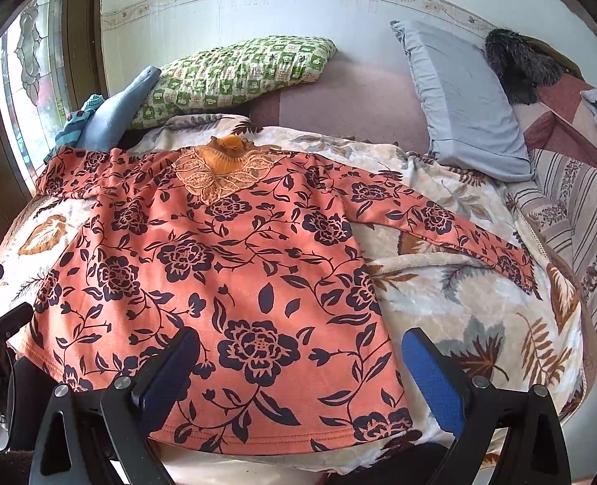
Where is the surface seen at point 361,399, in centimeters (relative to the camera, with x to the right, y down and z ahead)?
(6.0, 14.6, 20.0)

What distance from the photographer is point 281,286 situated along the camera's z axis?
274mm

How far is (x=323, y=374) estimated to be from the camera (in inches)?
8.52

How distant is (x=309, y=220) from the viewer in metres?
0.36

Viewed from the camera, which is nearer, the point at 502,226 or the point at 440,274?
the point at 440,274

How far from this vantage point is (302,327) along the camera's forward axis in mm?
247

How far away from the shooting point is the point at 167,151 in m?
0.48

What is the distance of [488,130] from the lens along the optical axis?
486mm

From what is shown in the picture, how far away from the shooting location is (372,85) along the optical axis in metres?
0.59

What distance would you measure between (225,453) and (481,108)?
2.851 ft

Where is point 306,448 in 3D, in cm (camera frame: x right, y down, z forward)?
(0.7, 18.2, 17.0)

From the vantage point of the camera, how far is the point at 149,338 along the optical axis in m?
0.21

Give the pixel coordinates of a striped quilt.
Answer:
(582, 230)

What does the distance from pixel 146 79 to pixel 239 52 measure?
0.862 ft

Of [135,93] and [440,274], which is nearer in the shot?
[440,274]

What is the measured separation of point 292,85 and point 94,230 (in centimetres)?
57.7

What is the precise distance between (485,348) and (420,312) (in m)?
0.12

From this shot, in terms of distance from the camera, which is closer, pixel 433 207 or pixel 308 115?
pixel 433 207
